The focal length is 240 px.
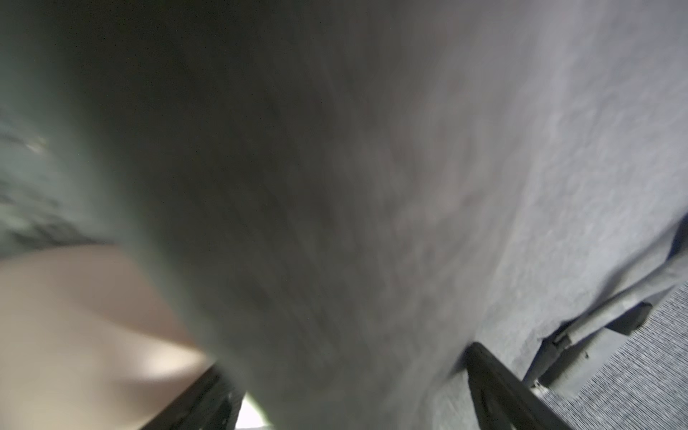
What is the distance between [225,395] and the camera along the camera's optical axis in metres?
0.08

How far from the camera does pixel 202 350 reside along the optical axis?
8.6 cm

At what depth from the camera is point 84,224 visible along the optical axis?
6.4cm

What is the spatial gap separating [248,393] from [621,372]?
2.675ft

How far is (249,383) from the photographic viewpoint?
0.280 feet

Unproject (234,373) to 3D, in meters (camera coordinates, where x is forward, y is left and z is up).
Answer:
(0.082, 0.039, -0.050)

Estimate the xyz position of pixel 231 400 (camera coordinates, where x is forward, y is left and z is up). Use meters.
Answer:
(0.082, 0.040, -0.059)

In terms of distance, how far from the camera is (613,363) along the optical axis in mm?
539

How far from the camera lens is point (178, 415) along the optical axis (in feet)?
0.20

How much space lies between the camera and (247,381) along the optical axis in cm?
8.5

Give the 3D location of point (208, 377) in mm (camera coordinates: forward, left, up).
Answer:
(74, 43, -46)

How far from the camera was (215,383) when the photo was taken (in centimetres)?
7.4

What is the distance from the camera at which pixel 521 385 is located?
0.231 ft
